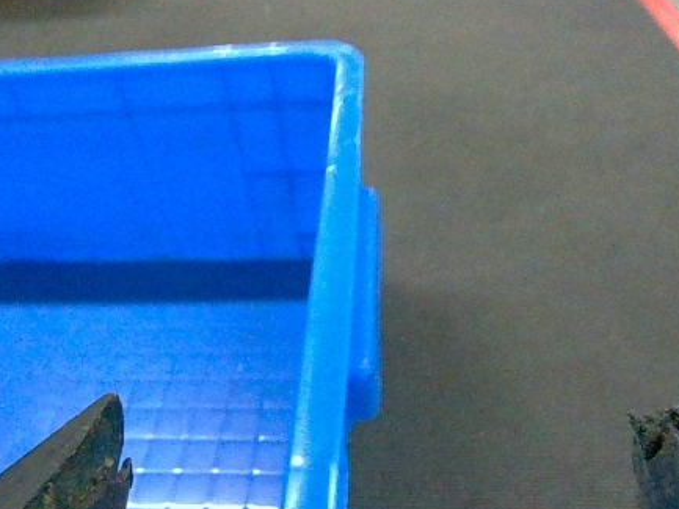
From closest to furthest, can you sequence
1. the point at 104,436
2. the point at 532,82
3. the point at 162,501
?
the point at 104,436 < the point at 162,501 < the point at 532,82

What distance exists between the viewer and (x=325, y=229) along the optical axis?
247mm

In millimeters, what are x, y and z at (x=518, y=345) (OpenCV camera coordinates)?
(115, 59, 408)

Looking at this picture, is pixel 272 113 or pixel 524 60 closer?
pixel 272 113

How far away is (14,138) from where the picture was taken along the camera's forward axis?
1.269 ft

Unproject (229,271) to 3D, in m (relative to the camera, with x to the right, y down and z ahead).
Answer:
(-0.078, 0.013, 0.445)

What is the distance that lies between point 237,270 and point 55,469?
0.37m

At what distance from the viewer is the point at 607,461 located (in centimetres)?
34.2

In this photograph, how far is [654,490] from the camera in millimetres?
97

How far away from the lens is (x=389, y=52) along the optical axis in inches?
30.28

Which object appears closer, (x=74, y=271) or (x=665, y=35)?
(x=74, y=271)

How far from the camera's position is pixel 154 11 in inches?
36.24

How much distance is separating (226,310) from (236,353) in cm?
3.5

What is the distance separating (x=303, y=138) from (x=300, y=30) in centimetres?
51.3

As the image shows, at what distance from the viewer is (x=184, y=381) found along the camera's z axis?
1.286 ft

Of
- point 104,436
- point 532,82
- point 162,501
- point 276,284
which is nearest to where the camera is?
point 104,436

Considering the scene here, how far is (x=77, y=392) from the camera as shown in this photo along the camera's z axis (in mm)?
392

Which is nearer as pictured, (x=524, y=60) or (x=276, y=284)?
(x=276, y=284)

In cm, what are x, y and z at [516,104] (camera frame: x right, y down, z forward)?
(18.1, -15.4, 65.5)

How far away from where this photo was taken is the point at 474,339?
41.5cm

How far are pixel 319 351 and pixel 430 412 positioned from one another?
0.19m

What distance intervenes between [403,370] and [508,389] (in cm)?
6.4

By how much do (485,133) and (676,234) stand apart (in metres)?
0.20
